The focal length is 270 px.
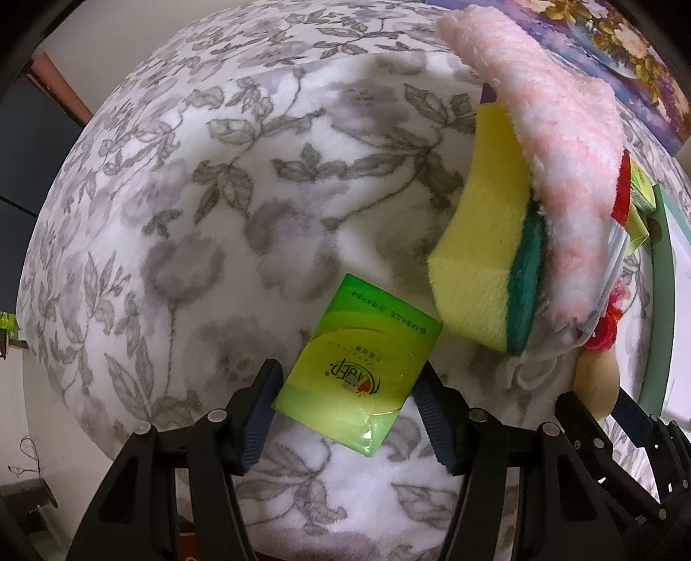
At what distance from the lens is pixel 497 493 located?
1.69 inches

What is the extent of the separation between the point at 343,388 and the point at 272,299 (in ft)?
0.199

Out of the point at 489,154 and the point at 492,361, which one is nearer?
the point at 489,154

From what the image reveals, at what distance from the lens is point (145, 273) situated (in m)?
0.140

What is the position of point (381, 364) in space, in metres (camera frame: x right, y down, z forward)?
(0.014, 0.026, 0.097)

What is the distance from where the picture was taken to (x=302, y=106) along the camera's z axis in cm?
15.3

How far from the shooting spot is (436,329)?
0.331ft

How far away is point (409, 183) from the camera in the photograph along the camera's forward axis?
0.450ft

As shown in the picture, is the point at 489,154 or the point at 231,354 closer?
the point at 489,154

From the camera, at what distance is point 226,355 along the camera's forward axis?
0.420 ft

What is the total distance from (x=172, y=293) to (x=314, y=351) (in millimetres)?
102

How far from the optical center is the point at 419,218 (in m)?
0.133

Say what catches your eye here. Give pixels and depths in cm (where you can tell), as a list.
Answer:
- green tissue pack (360, 367): 9.7 cm
- yellow-green sponge (483, 258): 6.1 cm
- floral blanket (194, 215): 14.4 cm
- pink-white fluffy cloth (561, 151)

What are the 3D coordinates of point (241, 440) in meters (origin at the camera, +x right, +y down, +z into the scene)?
(-0.031, 0.043, 0.067)

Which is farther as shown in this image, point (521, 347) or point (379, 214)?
point (379, 214)

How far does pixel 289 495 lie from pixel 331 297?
11.2 cm

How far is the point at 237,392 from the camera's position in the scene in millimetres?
89

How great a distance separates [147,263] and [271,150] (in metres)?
0.112
